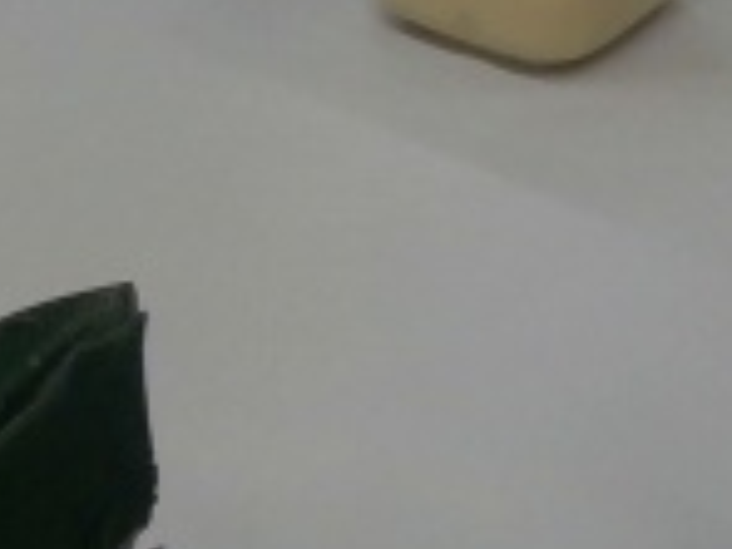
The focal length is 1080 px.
(1) What's the depth of point (101, 121) in this frame? A rough figure will do. Reply in plain English.
Solution: Point (101, 121) has a depth from the camera of 31 centimetres.
(2) Between point (526, 521) and point (363, 210), what's closest to the camera? Reply in plain English.
Solution: In this photo, of point (526, 521) and point (363, 210), the one closer to the camera is point (526, 521).
(3) From where this photo was taken, how far away is point (502, 314)? A rough figure will do. Reply in plain English.
Solution: From where the picture was taken, point (502, 314) is about 24 centimetres away.
(4) Quick one: depth of point (694, 264)? A rough figure will do. Reply in plain English.
Solution: The picture puts point (694, 264) at a depth of 24 centimetres.
(5) camera to point (116, 373) distance pls
A rough figure will do. Reply in plain English.
Solution: Seen from the camera, point (116, 373) lies at a depth of 9 centimetres.
(6) From this vantage point, how far off is point (71, 363)? A rough figure will do. Reply in plain English.
Solution: The distance between the lens and point (71, 363) is 8 centimetres.
